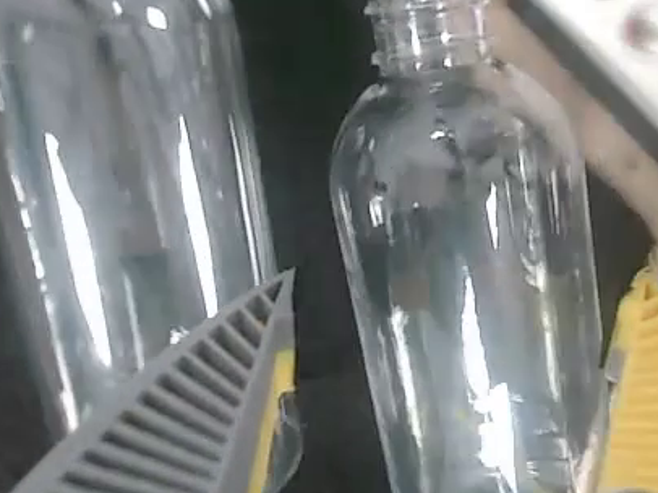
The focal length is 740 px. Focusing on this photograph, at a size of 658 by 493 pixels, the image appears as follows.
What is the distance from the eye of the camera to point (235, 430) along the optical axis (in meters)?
0.098

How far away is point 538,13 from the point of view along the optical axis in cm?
13.9

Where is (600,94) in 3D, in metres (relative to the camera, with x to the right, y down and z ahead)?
(0.055, -0.030, 0.144)

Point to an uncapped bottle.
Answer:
(443, 138)

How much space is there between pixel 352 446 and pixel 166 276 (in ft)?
0.187

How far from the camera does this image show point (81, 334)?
0.551 feet

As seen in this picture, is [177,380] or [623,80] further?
[623,80]

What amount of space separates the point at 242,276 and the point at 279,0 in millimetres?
58

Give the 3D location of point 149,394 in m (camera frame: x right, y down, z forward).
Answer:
(-0.023, 0.019, 0.101)

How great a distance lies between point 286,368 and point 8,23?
91 millimetres

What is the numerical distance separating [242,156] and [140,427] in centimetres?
7.2

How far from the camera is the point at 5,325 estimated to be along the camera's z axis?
172mm

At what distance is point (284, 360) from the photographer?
11.7 centimetres

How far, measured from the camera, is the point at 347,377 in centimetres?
16.6

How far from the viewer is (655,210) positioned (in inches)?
5.96

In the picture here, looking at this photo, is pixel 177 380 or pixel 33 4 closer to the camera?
pixel 177 380

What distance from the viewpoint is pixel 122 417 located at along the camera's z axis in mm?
97

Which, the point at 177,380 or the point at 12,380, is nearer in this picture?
the point at 177,380
